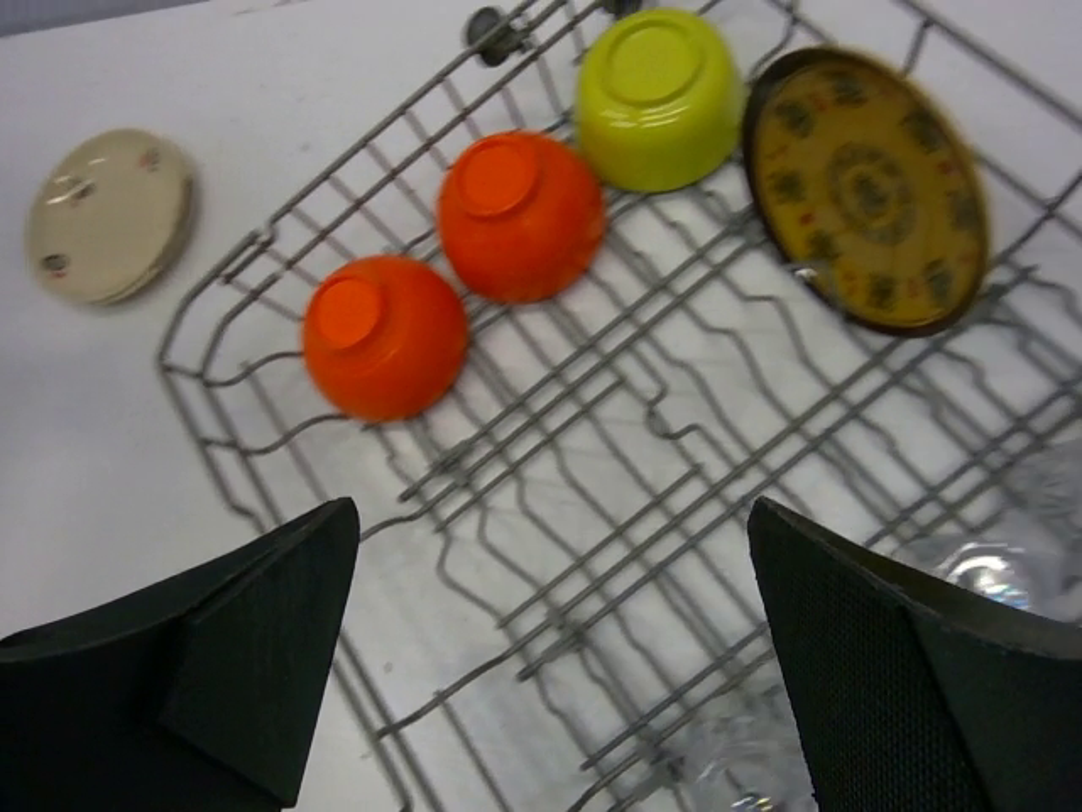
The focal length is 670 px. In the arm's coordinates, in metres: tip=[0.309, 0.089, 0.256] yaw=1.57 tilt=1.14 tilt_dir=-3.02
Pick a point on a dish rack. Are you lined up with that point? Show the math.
Dish rack: pixel (553, 613)
Spot straight below the gripper: (658, 550)
Error right in the image ≈ -0.060 m
Error up in the image ≈ -0.034 m
Image right, in the arm's axes = (cos(yaw), sin(yaw)) = (cos(1.57), sin(1.57)) = (0.001, 1.000)
Image up, in the arm's axes = (-sin(yaw), cos(yaw)) = (-1.000, 0.001)
Move = error right × image right + error up × image up = -0.060 × (0.001, 1.000) + (-0.034) × (-1.000, 0.001) = (0.034, -0.060) m
New position = tip + move = (0.309, 0.089) + (0.034, -0.060) = (0.343, 0.029) m
Length of the move = √(0.034² + (-0.060)²) = 0.069 m
Lined up (within 0.02 m)? 0.069 ≥ 0.02, so no
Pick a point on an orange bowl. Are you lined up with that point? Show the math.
Orange bowl: pixel (519, 198)
Spot straight below the gripper: (658, 550)
Error right in the image ≈ -0.063 m
Error up in the image ≈ 0.191 m
Image right, in the arm's axes = (cos(yaw), sin(yaw)) = (cos(1.57), sin(1.57)) = (0.001, 1.000)
Image up, in the arm's axes = (-sin(yaw), cos(yaw)) = (-1.000, 0.001)
Move = error right × image right + error up × image up = -0.063 × (0.001, 1.000) + 0.191 × (-1.000, 0.001) = (-0.191, -0.063) m
New position = tip + move = (0.309, 0.089) + (-0.191, -0.063) = (0.118, 0.026) m
Length of the move = √((-0.191)² + (-0.063)²) = 0.201 m
Lined up (within 0.02 m)? 0.201 ≥ 0.02, so no
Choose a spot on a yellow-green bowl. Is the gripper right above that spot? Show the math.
Yellow-green bowl: pixel (660, 109)
Spot straight below the gripper: (658, 550)
Error right in the image ≈ 0.016 m
Error up in the image ≈ 0.243 m
Image right, in the arm's axes = (cos(yaw), sin(yaw)) = (cos(1.57), sin(1.57)) = (0.001, 1.000)
Image up, in the arm's axes = (-sin(yaw), cos(yaw)) = (-1.000, 0.001)
Move = error right × image right + error up × image up = 0.016 × (0.001, 1.000) + 0.243 × (-1.000, 0.001) = (-0.243, 0.016) m
New position = tip + move = (0.309, 0.089) + (-0.243, 0.016) = (0.066, 0.105) m
Length of the move = √((-0.243)² + 0.016²) = 0.244 m
Lined up (within 0.02 m)? 0.244 ≥ 0.02, so no
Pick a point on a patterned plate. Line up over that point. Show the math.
Patterned plate: pixel (866, 190)
Spot straight below the gripper: (658, 550)
Error right in the image ≈ 0.114 m
Error up in the image ≈ 0.165 m
Image right, in the arm's axes = (cos(yaw), sin(yaw)) = (cos(1.57), sin(1.57)) = (0.001, 1.000)
Image up, in the arm's axes = (-sin(yaw), cos(yaw)) = (-1.000, 0.001)
Move = error right × image right + error up × image up = 0.114 × (0.001, 1.000) + 0.165 × (-1.000, 0.001) = (-0.165, 0.114) m
New position = tip + move = (0.309, 0.089) + (-0.165, 0.114) = (0.144, 0.203) m
Length of the move = √((-0.165)² + 0.114²) = 0.201 m
Already lined up (within 0.02 m)? 0.201 ≥ 0.02, so no
